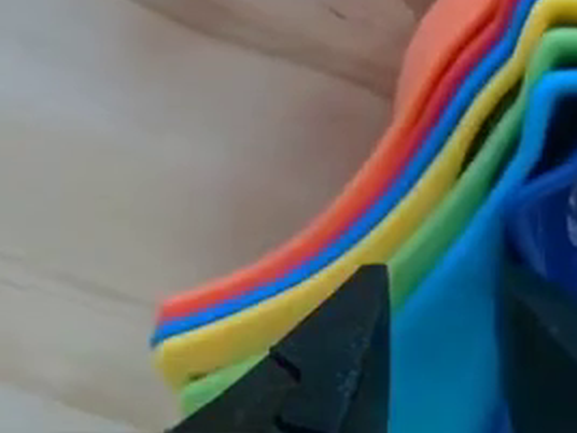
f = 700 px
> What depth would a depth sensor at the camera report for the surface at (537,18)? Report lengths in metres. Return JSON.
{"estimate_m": 0.095}
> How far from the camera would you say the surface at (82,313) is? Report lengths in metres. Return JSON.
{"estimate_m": 0.205}
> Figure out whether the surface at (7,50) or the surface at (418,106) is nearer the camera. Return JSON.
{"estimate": "surface at (418,106)"}
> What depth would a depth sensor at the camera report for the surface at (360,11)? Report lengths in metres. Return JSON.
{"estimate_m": 0.160}
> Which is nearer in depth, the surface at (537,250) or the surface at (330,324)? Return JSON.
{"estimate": "surface at (330,324)"}
